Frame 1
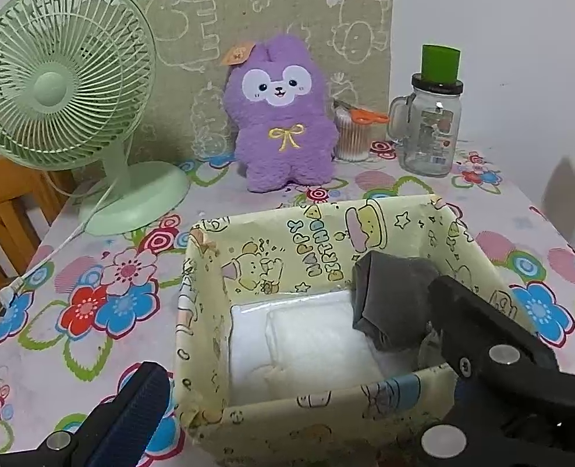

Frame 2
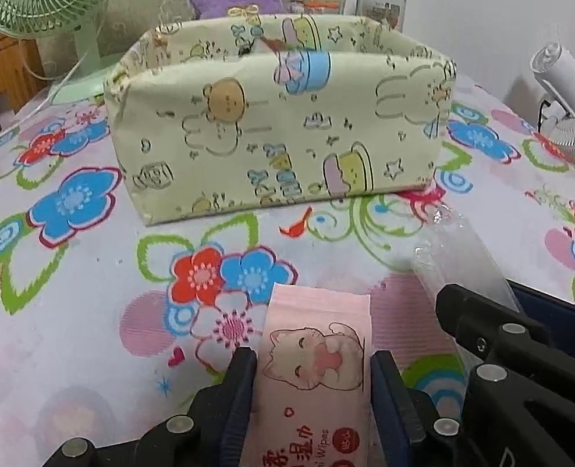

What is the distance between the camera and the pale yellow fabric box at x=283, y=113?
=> 17.6 centimeters
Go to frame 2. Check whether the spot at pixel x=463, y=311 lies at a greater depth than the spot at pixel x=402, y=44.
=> No
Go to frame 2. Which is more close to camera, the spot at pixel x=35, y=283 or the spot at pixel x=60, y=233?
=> The spot at pixel x=35, y=283
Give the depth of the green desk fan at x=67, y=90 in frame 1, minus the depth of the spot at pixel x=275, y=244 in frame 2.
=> 7.4 centimeters
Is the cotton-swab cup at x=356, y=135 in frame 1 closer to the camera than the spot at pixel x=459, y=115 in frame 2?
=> No
